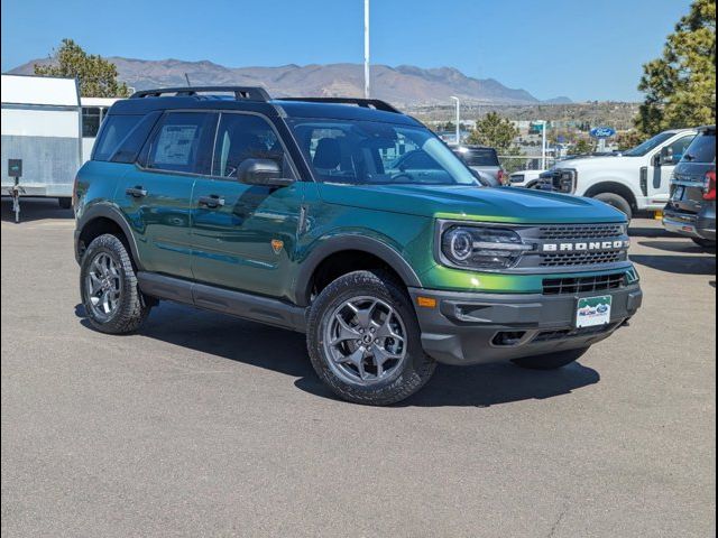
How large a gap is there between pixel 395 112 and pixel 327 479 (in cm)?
366

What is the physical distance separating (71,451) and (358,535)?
1.69 meters

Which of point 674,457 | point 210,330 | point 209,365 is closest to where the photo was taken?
point 674,457

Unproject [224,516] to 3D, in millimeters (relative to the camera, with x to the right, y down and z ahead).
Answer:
(-562, 1036, 3670)

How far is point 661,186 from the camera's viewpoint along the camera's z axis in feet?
56.0

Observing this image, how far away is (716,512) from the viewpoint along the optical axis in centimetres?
384

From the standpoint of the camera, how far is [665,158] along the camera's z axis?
1703 centimetres

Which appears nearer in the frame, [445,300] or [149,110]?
[445,300]

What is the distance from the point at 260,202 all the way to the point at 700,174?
802 centimetres

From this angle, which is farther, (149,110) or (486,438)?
(149,110)

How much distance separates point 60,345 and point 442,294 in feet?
11.2

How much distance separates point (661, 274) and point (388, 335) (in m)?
7.68

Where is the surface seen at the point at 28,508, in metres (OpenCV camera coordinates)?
(-1.39, 1.01, 3.69)

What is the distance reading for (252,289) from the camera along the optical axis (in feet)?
19.6

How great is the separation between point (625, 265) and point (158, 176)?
3.50m

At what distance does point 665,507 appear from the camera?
3877mm

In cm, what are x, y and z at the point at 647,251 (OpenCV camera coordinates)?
(482, -29, 1460)

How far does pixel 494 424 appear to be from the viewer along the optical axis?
16.5 ft

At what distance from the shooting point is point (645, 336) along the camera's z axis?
7.64m

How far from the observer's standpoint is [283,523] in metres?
3.61

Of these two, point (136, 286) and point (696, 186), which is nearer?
point (136, 286)

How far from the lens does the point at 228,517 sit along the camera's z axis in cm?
366

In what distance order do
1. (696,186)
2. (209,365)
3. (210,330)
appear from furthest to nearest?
(696,186) → (210,330) → (209,365)
